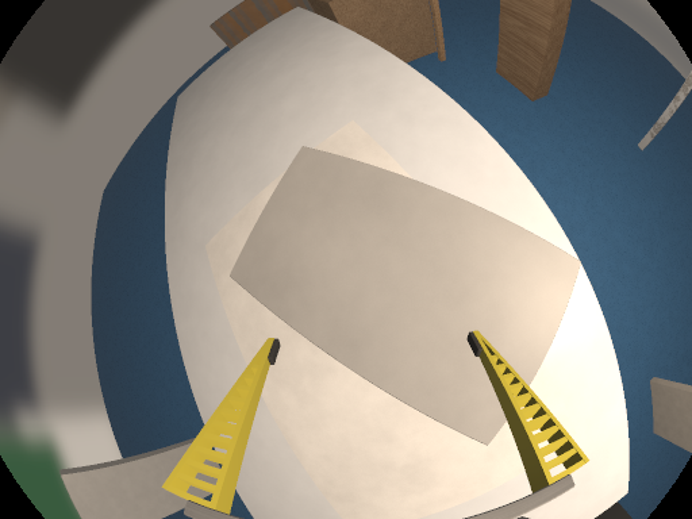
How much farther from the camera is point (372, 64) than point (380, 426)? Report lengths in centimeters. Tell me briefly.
10.2cm more distance.

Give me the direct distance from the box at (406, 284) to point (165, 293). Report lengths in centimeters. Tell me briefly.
The distance is about 202.3cm.

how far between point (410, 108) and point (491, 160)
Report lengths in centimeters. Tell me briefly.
Looks like 11.9cm.

